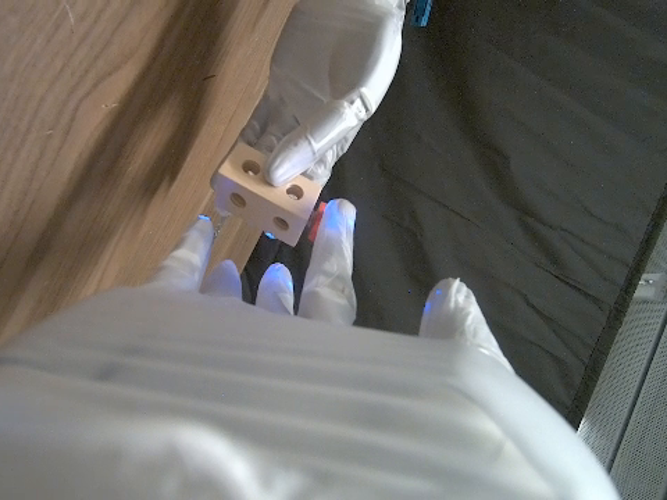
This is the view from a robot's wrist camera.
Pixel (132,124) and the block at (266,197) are 13.5cm apart.
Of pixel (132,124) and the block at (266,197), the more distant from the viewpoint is pixel (132,124).
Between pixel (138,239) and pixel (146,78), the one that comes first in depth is pixel (146,78).
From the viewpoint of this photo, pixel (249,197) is 19.0cm away.
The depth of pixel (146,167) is 26.1cm.
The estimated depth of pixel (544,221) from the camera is 80.6cm.
